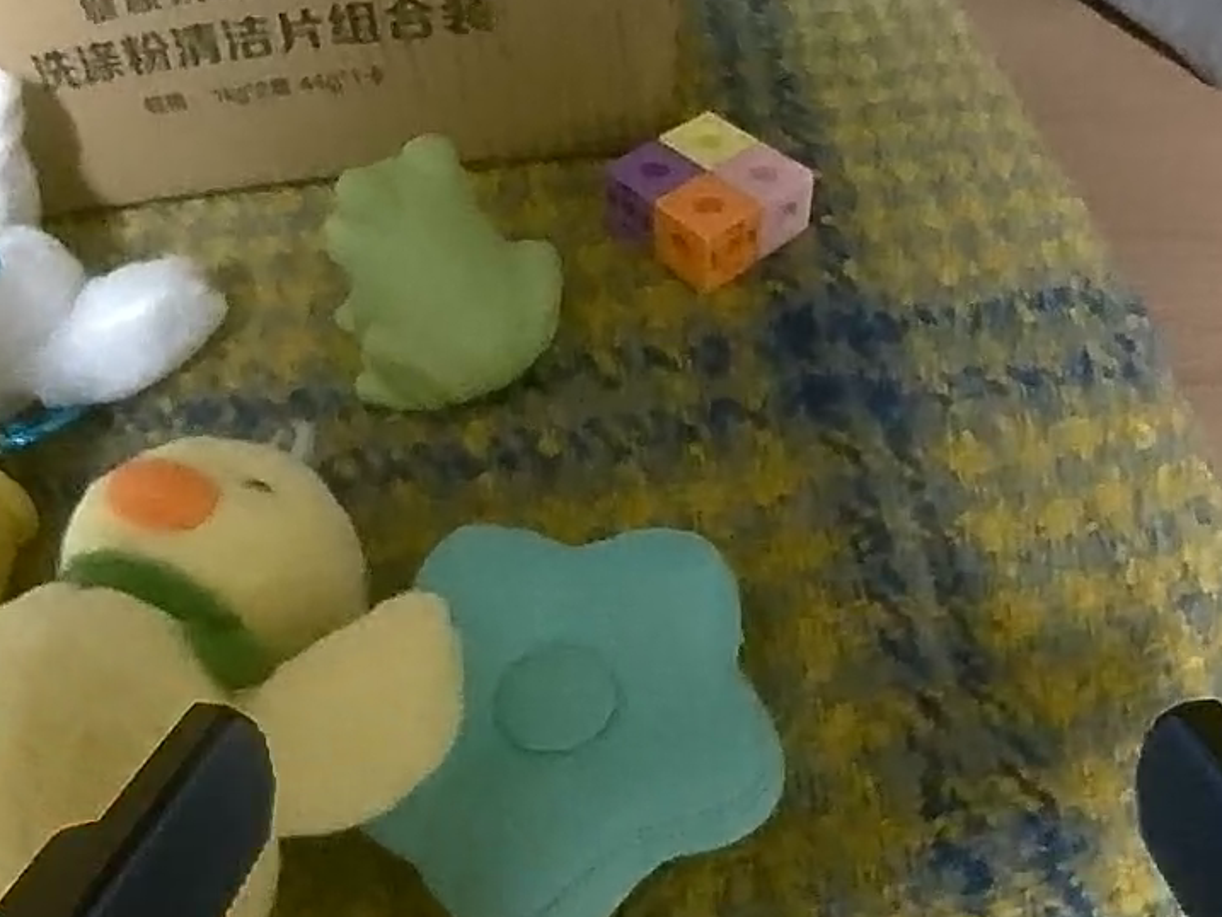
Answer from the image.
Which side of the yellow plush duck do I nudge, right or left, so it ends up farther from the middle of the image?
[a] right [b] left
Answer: [a]
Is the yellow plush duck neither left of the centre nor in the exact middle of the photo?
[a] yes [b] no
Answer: [b]
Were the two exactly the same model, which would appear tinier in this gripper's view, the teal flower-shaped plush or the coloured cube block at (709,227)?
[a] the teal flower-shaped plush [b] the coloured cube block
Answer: [b]
